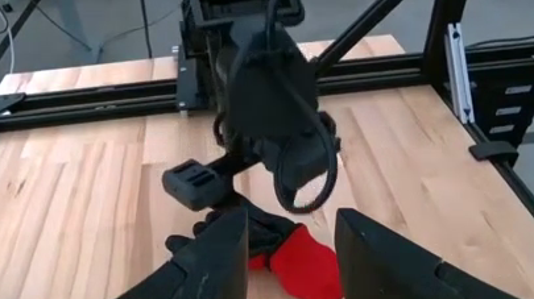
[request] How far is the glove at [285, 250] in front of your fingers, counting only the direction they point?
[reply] The remaining forward travel before the fingers are even with the glove at [285, 250] is 0.273 metres.
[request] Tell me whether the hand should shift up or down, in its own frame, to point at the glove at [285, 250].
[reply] To aim directly at the glove at [285, 250], the end effector must shift, in its own frame, down.
